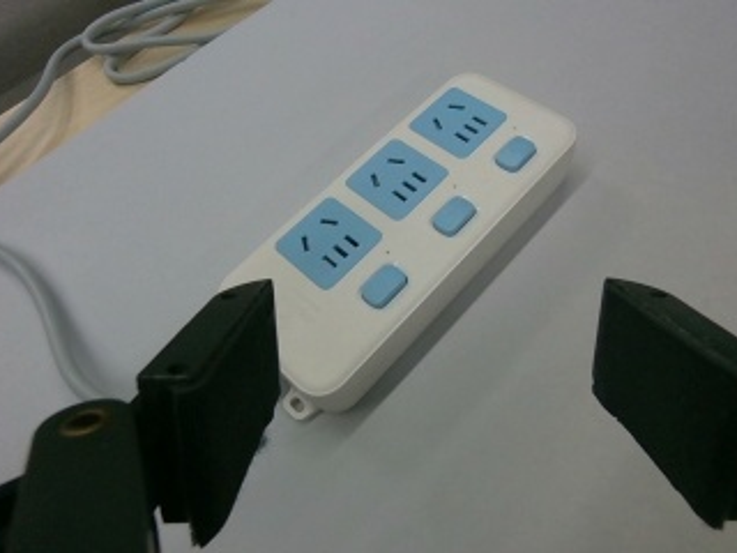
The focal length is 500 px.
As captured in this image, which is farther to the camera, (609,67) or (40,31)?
(40,31)

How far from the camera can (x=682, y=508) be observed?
16.9 cm

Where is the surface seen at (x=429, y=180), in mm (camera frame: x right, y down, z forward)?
(27, -42, 218)

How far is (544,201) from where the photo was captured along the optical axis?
231 millimetres

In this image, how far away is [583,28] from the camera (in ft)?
0.970

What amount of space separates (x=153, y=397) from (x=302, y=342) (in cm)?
12.3

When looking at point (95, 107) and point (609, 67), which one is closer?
point (609, 67)

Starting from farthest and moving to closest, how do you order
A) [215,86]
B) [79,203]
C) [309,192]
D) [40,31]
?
[40,31]
[215,86]
[79,203]
[309,192]

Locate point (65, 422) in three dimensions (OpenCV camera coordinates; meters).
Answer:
(-0.040, 0.019, 0.068)

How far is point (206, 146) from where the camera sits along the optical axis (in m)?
0.296

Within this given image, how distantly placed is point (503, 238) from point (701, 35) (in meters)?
0.194

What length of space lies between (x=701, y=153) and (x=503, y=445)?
17.9 centimetres

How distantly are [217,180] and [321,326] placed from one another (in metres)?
0.130

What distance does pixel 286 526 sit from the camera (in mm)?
188

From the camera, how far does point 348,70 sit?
31.0cm

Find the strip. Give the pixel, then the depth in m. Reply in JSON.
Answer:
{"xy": [406, 224], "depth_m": 0.209}

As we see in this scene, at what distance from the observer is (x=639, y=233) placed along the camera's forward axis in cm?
22.3

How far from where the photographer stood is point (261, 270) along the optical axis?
0.692 ft
